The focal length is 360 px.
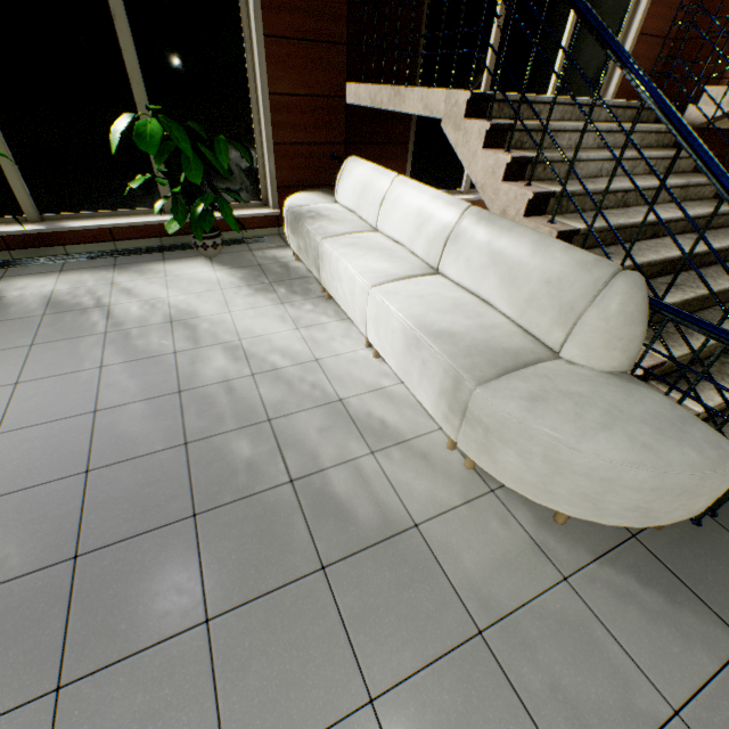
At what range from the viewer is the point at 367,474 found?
6.82 feet

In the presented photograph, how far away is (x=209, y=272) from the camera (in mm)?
4070

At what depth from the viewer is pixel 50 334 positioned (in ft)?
9.83

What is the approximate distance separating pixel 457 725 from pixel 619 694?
25.1 inches

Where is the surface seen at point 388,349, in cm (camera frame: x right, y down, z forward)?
(17, -11, 256)

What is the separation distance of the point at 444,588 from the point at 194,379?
82.2 inches

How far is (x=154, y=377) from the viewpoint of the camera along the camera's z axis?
2641mm

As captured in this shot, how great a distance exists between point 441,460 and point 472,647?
3.00ft

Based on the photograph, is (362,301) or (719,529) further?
(362,301)

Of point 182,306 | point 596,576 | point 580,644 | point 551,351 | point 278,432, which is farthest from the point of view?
point 182,306

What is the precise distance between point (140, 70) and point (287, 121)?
1538 mm

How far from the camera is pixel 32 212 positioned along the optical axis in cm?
402

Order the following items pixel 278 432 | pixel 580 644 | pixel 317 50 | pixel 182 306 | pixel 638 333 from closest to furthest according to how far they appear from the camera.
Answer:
1. pixel 580 644
2. pixel 638 333
3. pixel 278 432
4. pixel 182 306
5. pixel 317 50

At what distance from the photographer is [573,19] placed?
538cm

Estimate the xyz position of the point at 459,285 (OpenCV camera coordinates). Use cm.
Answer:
(71, -59, 270)

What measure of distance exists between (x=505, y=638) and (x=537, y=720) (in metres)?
0.25

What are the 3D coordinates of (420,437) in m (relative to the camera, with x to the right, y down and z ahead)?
(0.36, 0.47, 2.32)

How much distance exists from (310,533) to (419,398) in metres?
1.04

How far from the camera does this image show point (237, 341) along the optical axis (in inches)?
120

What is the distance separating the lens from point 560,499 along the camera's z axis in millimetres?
1709

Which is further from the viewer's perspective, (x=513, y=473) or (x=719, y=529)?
(x=719, y=529)

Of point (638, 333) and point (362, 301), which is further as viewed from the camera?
point (362, 301)

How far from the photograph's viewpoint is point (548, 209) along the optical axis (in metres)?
2.70
